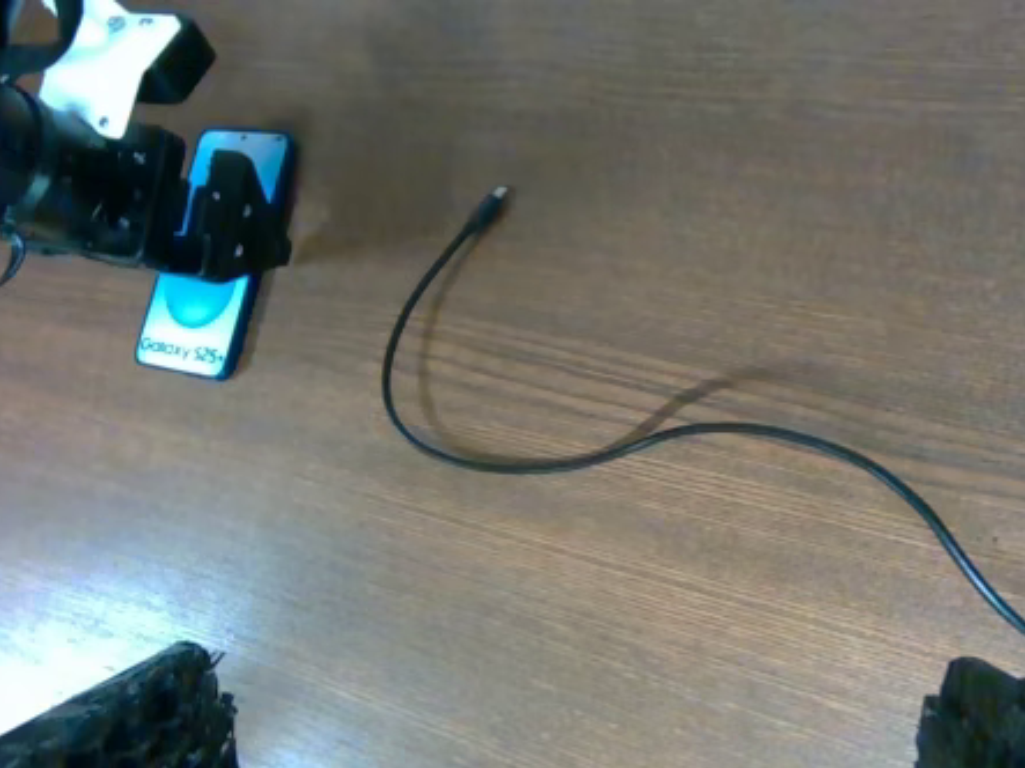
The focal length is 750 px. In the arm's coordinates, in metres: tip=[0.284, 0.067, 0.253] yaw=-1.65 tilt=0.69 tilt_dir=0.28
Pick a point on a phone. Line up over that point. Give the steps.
Phone: at (190, 338)
Going straight down, the gripper lands at: (744, 606)
Offset right in the picture ~ -0.324 m
Offset up in the picture ~ 0.151 m
Picture right, in the arm's axes = (cos(yaw), sin(yaw)) = (cos(-1.65), sin(-1.65)) = (-0.079, -0.997)
Picture up, in the arm's axes = (-sin(yaw), cos(yaw)) = (0.997, -0.079)
Move = offset right * picture right + offset up * picture up = -0.324 * (-0.079, -0.997) + 0.151 * (0.997, -0.079) = (0.176, 0.311) m
Goal = tip + move = (0.284, 0.067) + (0.176, 0.311) = (0.460, 0.378) m
Distance to move = sqrt(0.176**2 + 0.311**2) = 0.357 m
Already lined up (within 0.02 m)? 0.357 >= 0.02, so no
